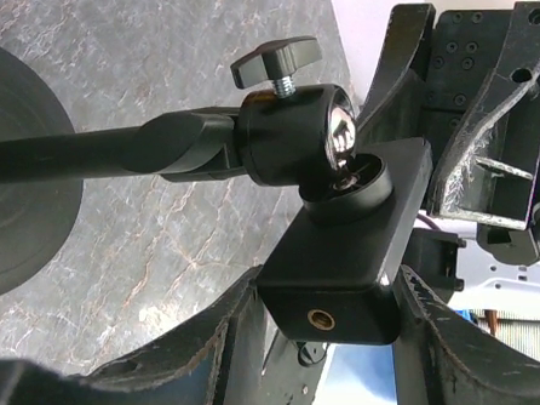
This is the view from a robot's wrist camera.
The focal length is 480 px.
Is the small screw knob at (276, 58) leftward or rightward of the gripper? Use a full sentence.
Relative to the gripper, the small screw knob at (276, 58) is on the left.
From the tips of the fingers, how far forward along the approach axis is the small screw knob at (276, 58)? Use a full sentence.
The approach depth from the fingertips to the small screw knob at (276, 58) is about 0.8 inches.
